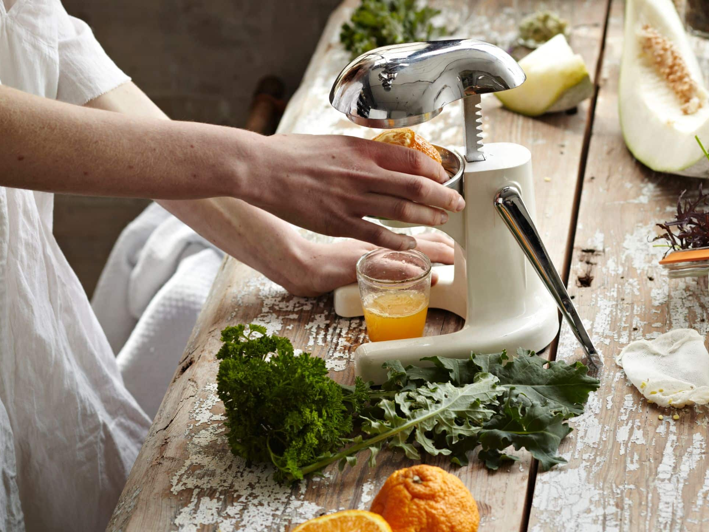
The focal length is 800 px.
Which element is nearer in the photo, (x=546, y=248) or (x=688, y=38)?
(x=546, y=248)

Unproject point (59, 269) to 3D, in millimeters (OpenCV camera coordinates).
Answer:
(-416, 5, 1129)

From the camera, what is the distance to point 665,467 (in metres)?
0.79

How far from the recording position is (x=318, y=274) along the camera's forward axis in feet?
3.62

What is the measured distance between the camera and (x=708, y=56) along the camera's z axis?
1.71 meters

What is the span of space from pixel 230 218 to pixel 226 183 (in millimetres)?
296

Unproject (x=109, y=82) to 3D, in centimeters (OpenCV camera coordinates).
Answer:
(-34, -25, 111)

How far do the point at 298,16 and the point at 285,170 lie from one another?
79.5 inches

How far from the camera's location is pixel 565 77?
59.3 inches

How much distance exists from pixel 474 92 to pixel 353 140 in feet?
0.46

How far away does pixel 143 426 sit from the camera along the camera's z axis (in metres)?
1.24

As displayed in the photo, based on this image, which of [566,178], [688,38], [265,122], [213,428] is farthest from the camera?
[265,122]

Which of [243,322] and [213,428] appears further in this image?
[243,322]

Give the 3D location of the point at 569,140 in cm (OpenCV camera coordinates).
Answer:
(41, -24, 149)

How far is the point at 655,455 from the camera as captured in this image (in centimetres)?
81

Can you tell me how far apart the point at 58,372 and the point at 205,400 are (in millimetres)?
277

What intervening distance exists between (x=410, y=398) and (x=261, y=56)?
216 centimetres

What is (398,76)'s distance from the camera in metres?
0.81

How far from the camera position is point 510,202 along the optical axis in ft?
2.94

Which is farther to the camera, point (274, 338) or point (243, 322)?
point (243, 322)

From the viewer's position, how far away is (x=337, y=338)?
3.43 ft

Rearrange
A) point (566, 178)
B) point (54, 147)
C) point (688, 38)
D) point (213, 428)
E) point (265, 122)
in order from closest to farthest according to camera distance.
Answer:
point (54, 147), point (213, 428), point (566, 178), point (688, 38), point (265, 122)

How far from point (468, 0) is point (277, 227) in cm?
123
